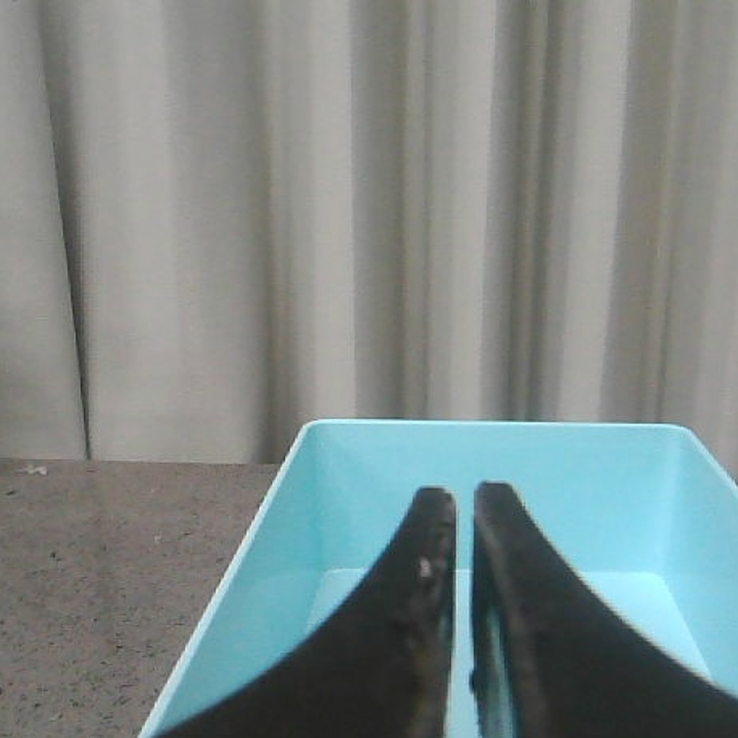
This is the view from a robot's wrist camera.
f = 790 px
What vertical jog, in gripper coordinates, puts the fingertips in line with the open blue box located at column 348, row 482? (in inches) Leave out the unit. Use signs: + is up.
-7.0
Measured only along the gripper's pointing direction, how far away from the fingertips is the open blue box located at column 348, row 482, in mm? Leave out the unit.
342
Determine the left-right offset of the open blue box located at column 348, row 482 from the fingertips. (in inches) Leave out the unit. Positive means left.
2.6
